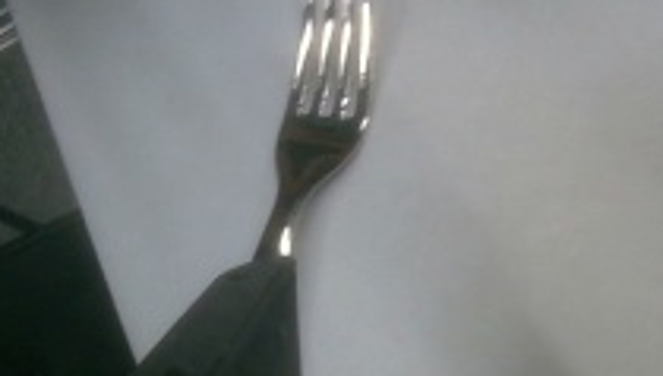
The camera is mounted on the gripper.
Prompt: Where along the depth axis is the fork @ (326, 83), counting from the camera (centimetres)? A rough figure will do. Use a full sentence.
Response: In this image, the depth of the fork @ (326, 83) is roughly 20 cm.

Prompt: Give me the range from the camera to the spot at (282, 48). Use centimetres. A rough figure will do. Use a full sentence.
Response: From the viewpoint of this photo, the spot at (282, 48) is 21 cm away.

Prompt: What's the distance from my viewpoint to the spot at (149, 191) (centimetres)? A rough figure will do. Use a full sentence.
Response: Seen from the camera, the spot at (149, 191) lies at a depth of 20 cm.

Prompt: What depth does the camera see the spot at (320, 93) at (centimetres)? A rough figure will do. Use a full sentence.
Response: The depth at the spot at (320, 93) is 20 cm.

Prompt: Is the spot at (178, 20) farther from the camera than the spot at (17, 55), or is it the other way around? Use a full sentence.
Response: Of the spot at (178, 20) and the spot at (17, 55), the one with the larger depth is the spot at (17, 55).

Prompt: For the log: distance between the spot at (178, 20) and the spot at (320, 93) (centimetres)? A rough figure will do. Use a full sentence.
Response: A string stretched from the spot at (178, 20) to the spot at (320, 93) would measure 6 cm.

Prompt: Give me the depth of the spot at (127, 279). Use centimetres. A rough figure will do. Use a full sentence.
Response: The spot at (127, 279) lies at roughly 19 cm from the camera.

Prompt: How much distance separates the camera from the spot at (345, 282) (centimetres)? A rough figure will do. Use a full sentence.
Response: The spot at (345, 282) sits 17 cm from the camera.

